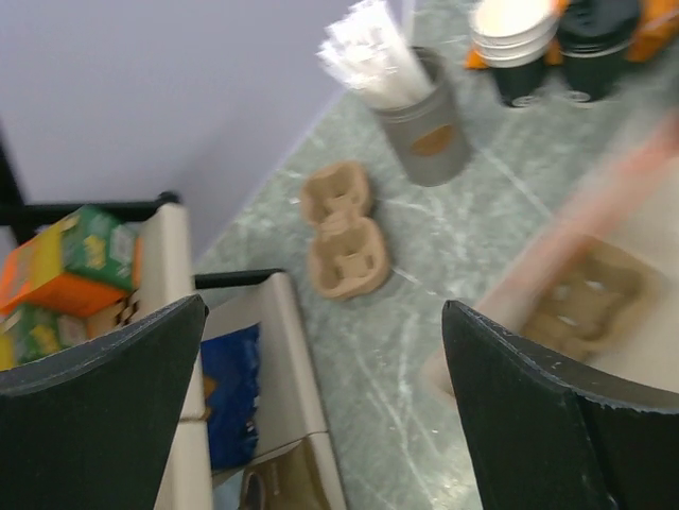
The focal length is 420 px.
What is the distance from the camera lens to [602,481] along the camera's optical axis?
0.06 meters

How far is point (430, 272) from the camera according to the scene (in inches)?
21.27

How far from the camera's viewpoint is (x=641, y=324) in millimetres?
411

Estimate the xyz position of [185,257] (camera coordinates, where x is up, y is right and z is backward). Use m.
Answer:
(0.000, -0.156, -0.421)

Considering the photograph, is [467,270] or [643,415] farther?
[467,270]

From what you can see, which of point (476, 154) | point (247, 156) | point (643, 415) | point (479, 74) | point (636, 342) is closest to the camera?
point (643, 415)

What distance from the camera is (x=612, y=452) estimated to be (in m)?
0.06

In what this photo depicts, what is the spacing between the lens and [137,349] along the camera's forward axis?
0.329 feet

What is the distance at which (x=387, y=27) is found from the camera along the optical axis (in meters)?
0.48

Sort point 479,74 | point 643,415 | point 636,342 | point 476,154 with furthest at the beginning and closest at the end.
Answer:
point 479,74
point 476,154
point 636,342
point 643,415

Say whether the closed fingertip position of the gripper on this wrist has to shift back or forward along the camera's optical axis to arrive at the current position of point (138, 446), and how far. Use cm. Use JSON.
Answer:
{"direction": "back", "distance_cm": 4.7}

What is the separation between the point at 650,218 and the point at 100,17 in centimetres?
67.9

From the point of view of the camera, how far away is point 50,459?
71mm

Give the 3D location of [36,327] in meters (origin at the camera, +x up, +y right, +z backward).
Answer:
(-0.064, -0.274, -0.373)

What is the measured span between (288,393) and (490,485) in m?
0.44

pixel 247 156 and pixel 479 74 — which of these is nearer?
pixel 479 74

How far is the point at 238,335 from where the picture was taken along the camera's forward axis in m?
0.55

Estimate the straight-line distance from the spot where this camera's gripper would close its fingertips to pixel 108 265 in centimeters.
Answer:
32.7

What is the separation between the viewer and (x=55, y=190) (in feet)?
1.84

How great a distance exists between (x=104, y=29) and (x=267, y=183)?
1.105 feet

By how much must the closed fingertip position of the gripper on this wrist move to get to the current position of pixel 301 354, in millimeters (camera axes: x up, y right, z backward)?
(-109, -42, -398)

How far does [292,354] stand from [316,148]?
38.3 centimetres

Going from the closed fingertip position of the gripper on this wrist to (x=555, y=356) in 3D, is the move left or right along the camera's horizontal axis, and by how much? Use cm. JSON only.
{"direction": "right", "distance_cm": 5.5}

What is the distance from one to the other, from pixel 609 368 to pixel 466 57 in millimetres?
519

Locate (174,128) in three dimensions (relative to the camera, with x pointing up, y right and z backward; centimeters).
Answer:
(19.5, -24.7, -62.3)

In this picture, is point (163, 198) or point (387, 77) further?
point (163, 198)

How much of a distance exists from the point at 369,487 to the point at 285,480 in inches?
3.71
